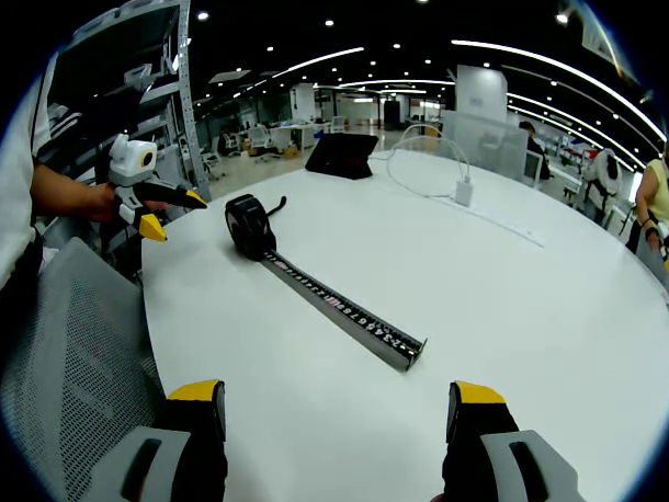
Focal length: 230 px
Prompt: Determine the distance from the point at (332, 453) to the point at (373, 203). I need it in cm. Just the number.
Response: 41.1

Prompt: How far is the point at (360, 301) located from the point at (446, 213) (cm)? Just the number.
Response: 28.1

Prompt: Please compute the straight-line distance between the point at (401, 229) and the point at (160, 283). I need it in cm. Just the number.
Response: 39.9

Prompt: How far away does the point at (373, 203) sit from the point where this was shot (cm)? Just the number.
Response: 44.5

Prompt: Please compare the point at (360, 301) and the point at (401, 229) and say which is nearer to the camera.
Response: point at (360, 301)

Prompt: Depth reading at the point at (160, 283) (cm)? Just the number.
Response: 29.1

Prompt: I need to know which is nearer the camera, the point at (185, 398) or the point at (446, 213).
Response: point at (185, 398)

